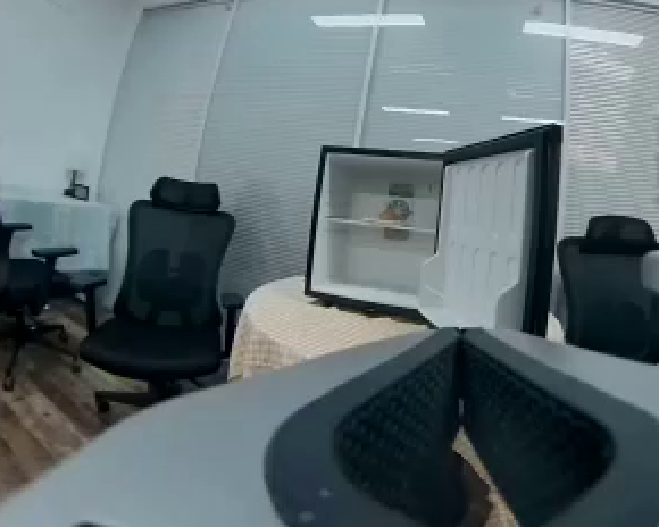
Which is at less depth: pixel [130, 105] or pixel [528, 62]? Format: JSON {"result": "pixel [528, 62]"}
distance camera pixel [167, 148]
(in metres) Format: JSON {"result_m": 2.35}
depth from camera for pixel [328, 64]
(in metres) Format: JSON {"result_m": 1.80}
So how far away from us is pixel [612, 248] in this picture? (in metres) Format: JSON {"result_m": 1.12}
